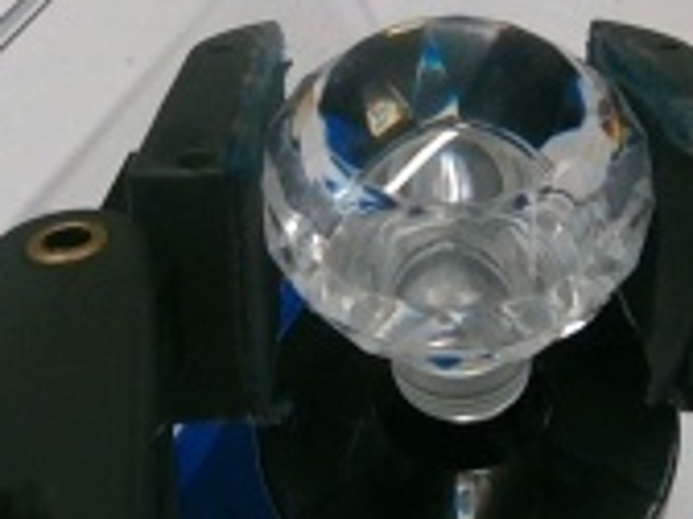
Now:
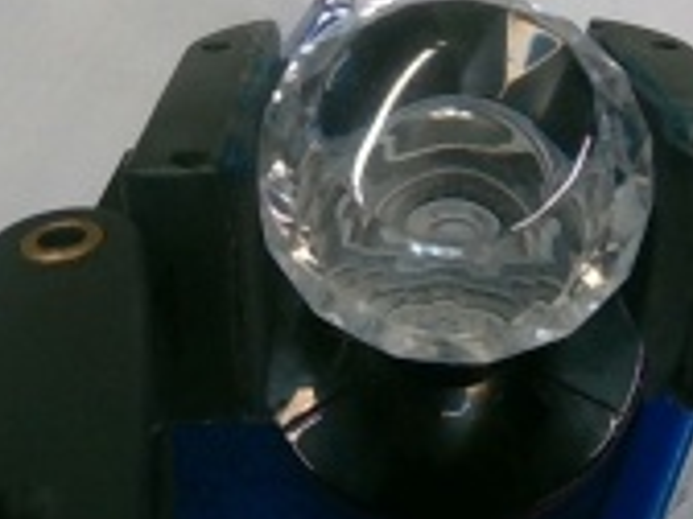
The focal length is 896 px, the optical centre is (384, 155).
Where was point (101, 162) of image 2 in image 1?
hidden
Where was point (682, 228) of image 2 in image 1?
on the gripper
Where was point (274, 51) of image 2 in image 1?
on the gripper
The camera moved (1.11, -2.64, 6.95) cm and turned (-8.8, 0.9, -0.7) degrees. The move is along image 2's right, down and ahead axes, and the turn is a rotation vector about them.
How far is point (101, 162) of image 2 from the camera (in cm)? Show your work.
Same point in image 1: hidden, so can't triangulate
Depth: about 16.3 cm
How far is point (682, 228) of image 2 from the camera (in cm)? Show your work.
Same point in image 1: it moves with the camera, so can't triangulate
Depth: about 8.7 cm
